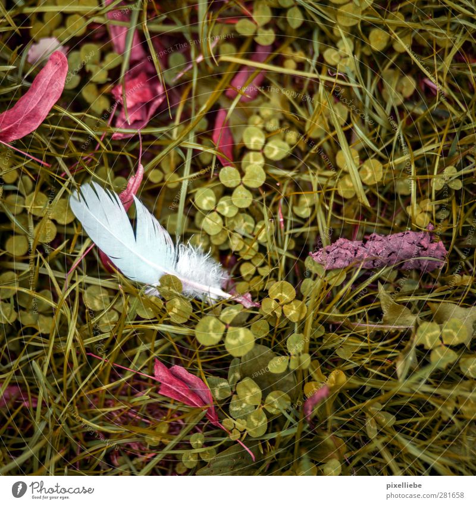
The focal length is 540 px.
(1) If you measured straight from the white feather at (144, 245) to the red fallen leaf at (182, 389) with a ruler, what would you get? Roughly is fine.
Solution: 6 cm
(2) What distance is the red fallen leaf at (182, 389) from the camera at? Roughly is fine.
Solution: 21 cm
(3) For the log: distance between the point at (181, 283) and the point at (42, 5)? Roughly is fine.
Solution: 13 cm
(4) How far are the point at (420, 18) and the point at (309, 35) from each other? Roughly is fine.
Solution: 5 cm
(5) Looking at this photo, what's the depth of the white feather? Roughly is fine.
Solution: 21 cm
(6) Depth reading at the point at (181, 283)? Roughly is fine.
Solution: 21 cm
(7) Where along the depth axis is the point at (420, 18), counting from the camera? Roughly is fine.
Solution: 22 cm
